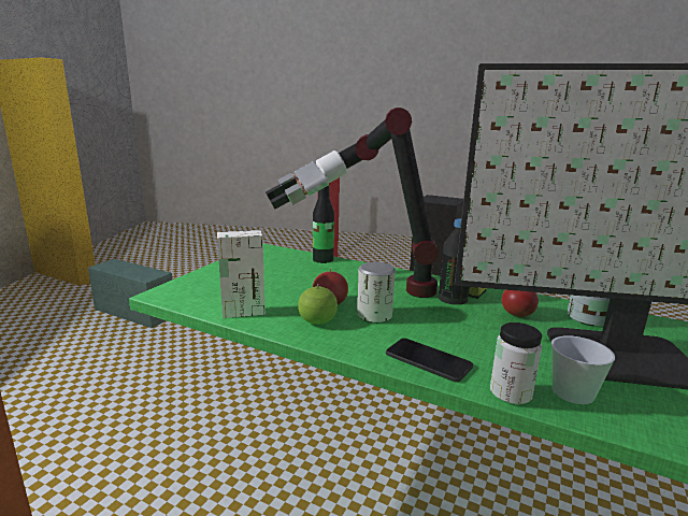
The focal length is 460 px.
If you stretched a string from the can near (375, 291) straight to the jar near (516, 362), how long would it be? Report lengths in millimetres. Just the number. 316
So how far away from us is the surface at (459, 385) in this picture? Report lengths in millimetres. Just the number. 744
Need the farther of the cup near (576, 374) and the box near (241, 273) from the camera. box
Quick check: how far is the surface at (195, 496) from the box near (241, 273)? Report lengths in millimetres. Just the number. 995
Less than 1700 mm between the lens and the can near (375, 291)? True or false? True.
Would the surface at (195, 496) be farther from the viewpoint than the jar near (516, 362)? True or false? True.
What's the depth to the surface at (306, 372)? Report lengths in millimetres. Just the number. 2211
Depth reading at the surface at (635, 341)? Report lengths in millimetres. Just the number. 835
